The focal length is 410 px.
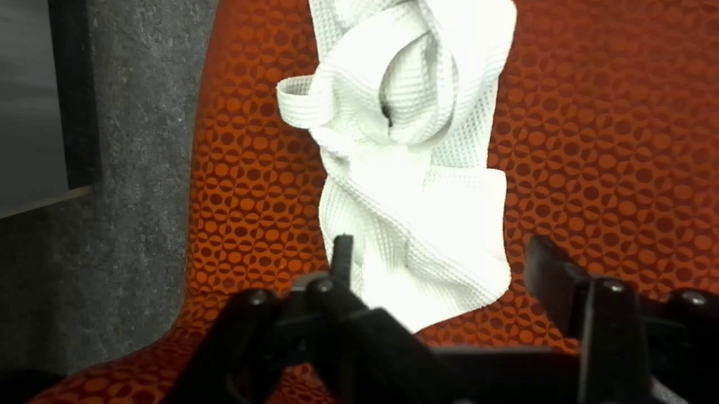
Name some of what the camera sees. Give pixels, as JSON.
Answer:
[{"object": "towel", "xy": [415, 219]}]

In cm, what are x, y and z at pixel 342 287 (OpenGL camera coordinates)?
(-0.5, -2.5, -12.1)

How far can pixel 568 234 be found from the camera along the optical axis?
0.378m

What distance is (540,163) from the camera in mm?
370

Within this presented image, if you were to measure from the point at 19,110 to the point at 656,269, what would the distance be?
101.9cm

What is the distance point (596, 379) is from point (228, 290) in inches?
15.80

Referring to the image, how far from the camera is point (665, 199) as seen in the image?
356 mm

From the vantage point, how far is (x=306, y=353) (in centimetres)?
11.8

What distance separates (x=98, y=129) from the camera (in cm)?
99.1

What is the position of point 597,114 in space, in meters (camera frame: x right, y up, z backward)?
(0.203, 0.076, -0.353)

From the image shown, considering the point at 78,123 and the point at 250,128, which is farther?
the point at 78,123

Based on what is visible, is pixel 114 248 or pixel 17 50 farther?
pixel 114 248

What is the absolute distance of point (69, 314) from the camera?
114.7cm

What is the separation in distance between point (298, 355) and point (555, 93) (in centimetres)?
33.2

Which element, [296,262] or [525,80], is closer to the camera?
[525,80]

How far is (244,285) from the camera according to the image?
1.404ft

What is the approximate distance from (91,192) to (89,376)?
3.070 ft

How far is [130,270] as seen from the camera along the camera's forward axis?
108.2cm
